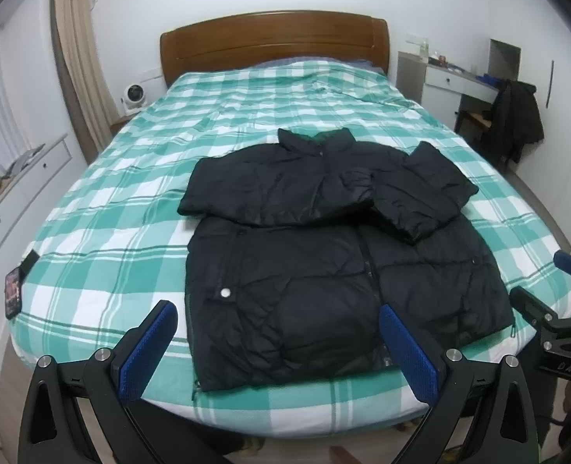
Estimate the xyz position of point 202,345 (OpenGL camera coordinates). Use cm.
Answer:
(-9.4, -13.0, -24.2)

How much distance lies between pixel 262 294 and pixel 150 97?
2.224 m

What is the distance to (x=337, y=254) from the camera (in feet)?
1.019

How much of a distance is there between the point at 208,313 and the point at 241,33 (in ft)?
6.189

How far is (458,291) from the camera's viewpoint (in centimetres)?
25.8

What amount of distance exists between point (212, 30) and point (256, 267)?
6.177 ft

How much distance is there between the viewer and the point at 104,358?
0.190ft

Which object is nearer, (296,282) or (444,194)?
(296,282)

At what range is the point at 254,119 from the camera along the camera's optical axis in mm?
847

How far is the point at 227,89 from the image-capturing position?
123.6 cm

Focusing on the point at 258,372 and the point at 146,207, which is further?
the point at 146,207

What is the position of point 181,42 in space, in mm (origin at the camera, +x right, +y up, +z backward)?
(-780, 1454, -1283)

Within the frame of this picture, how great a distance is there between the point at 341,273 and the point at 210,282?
0.553 feet

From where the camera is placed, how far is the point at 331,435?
0.228 meters

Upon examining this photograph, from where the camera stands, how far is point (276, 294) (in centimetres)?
27.5

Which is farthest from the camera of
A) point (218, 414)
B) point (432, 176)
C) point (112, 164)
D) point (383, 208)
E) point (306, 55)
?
point (306, 55)

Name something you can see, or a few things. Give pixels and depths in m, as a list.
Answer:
- wooden headboard [275, 43]: 1.371 m
- bed [96, 230]: 0.422 m

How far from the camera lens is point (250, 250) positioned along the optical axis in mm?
331
